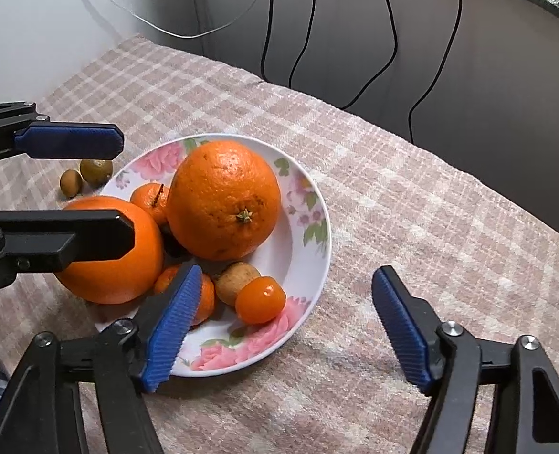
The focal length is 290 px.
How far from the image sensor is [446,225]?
21.6 cm

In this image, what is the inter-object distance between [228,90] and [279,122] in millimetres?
84

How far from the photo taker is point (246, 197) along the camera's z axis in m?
0.157

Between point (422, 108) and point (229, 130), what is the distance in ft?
0.873

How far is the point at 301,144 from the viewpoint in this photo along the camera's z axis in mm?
262

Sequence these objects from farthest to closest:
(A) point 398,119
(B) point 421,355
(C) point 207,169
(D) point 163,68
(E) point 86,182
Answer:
(A) point 398,119
(D) point 163,68
(E) point 86,182
(C) point 207,169
(B) point 421,355

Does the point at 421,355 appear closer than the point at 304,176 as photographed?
Yes

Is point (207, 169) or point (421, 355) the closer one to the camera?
point (421, 355)

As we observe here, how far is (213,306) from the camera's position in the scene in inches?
6.77

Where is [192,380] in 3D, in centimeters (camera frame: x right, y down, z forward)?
(-5.6, 10.0, 16.5)

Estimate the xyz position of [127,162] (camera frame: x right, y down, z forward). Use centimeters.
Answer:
(-15.2, -6.0, 25.9)

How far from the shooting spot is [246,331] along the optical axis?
0.536ft

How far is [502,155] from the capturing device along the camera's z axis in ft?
1.004

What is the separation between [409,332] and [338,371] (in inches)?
4.25

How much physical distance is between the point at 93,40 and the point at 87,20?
4.3cm

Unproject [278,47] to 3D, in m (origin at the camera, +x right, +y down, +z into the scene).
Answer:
(-0.003, -0.298, 0.425)

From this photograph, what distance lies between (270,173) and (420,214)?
0.133 metres

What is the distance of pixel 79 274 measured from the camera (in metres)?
0.127

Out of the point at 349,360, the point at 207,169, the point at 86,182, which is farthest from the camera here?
the point at 86,182

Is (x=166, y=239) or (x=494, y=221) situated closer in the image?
(x=166, y=239)

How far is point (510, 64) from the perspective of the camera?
0.712ft

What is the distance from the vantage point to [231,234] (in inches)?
6.33

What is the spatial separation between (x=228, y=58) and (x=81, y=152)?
1.670ft
